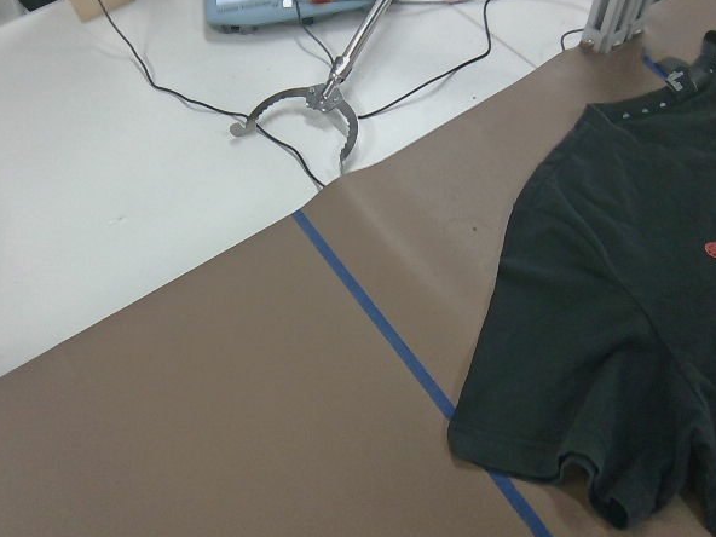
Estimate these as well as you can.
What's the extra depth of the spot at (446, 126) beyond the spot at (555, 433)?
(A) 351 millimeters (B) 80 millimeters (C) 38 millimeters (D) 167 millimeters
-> (D) 167 millimeters
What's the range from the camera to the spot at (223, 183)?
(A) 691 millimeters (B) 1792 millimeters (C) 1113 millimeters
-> (A) 691 millimeters
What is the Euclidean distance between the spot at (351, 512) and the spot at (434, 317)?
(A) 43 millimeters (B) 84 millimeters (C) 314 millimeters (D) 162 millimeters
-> (D) 162 millimeters
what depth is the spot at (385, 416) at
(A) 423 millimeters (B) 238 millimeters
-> (A) 423 millimeters
